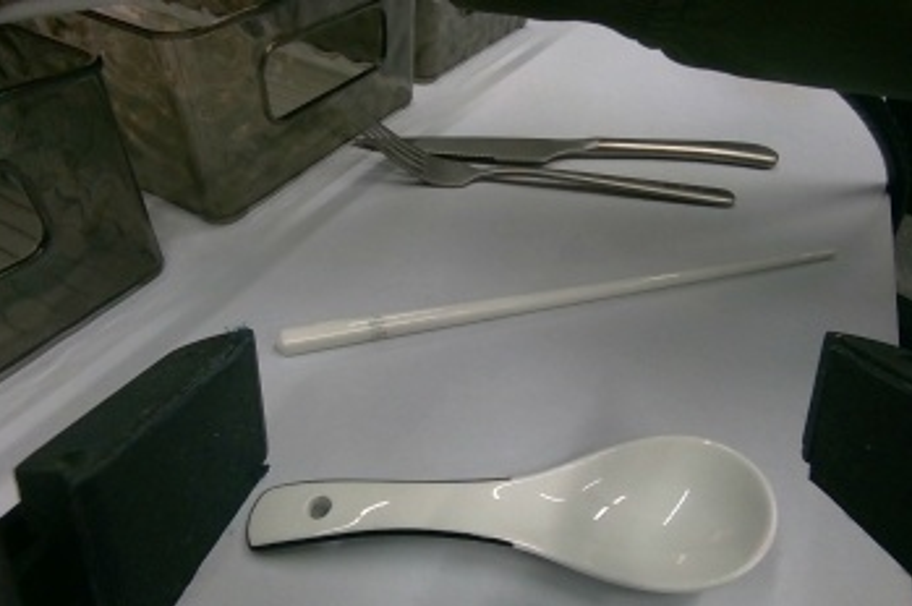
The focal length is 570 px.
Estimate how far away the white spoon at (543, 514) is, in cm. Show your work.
Real size ~ 13.3 cm
Edges: (252, 514), (777, 514)
Size in the image = 777 - 252 = 525 px
Distance from the camera = focal length * real size / size in the image = 570 * 13.3 / 525 = 14.4 cm
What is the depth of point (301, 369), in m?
0.187
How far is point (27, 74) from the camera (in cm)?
18.6
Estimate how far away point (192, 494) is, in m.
0.071
